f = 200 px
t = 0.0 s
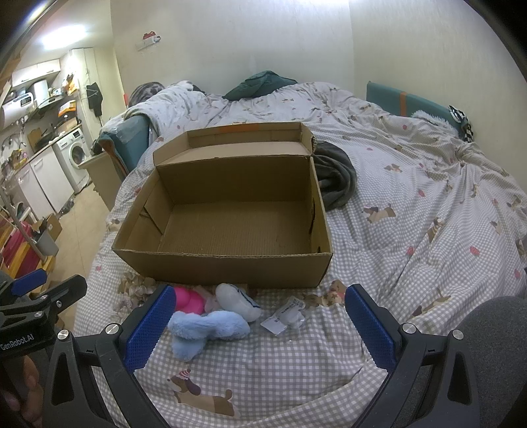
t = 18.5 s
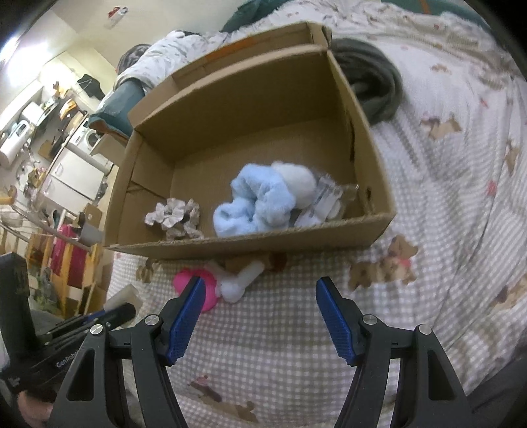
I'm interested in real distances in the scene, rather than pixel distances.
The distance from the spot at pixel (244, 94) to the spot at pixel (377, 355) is 26.1 cm.
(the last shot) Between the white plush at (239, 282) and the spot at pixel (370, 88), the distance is 29.3 cm.
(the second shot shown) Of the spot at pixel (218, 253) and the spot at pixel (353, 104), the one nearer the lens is the spot at pixel (353, 104).
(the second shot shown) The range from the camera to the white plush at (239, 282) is 18.6 cm.
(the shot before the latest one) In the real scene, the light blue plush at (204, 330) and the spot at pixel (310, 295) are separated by 15.1 cm, point to point.
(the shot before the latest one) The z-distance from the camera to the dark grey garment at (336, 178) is 37.7 cm.
